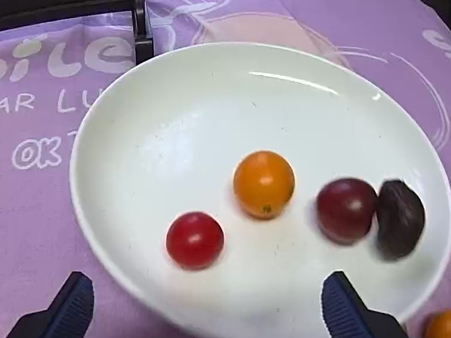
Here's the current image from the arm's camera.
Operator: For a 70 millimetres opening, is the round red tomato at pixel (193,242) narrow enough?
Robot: Yes
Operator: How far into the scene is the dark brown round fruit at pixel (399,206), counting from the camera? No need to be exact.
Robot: ~194 millimetres
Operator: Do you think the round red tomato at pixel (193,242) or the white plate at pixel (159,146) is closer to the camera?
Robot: The round red tomato
